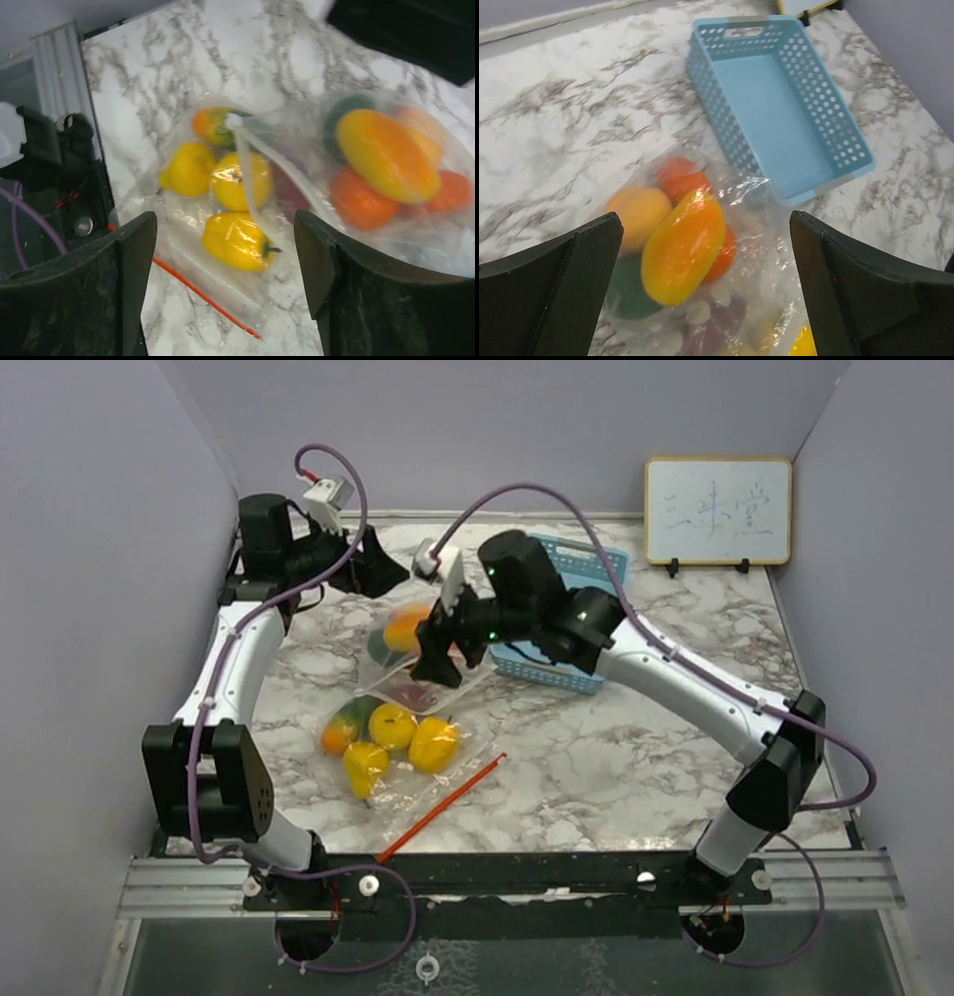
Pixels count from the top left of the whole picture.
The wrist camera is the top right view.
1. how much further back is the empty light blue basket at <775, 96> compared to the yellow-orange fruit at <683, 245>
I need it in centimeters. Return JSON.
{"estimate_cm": 26.0}
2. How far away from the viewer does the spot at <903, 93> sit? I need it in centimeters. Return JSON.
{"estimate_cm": 69.5}
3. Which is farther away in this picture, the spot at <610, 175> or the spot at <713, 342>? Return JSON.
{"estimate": "spot at <610, 175>"}
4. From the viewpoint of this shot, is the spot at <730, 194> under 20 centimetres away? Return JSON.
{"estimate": false}
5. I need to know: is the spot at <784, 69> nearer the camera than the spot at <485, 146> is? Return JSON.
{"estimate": false}
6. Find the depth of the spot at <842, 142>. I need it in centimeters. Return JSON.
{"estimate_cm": 49.3}
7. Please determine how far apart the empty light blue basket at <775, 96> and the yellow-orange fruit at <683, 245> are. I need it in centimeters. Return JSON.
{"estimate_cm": 36.4}
